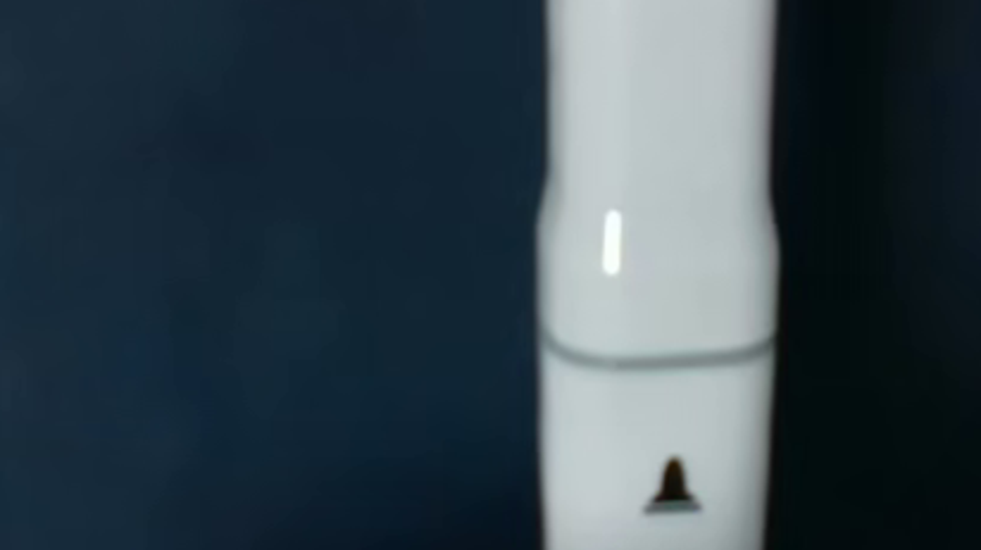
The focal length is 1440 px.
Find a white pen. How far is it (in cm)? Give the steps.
Position in the image: (655, 236)
Endpoints: (540, 337), (774, 338)
Size in pixels = sqrt((774 - 540)^2 + (338 - 337)^2) = 234 px
True size: about 1.5 cm
Depth = focal length * true size / size in pixels = 1440 * 1.5 / 234 = 9.2 cm
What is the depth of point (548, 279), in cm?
9.6
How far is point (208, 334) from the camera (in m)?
0.160
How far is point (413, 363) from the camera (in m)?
0.161
